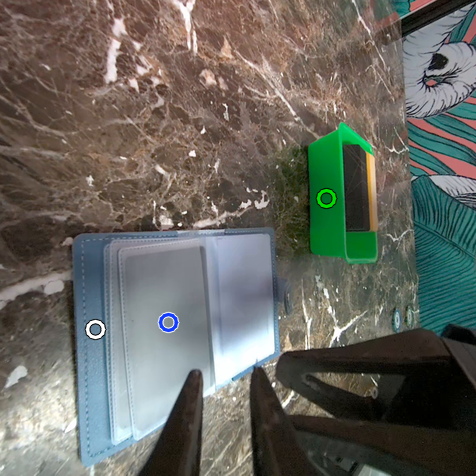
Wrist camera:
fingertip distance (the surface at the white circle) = 7 cm
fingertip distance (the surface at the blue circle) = 7 cm
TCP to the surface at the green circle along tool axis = 19 cm
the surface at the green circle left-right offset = 11 cm right
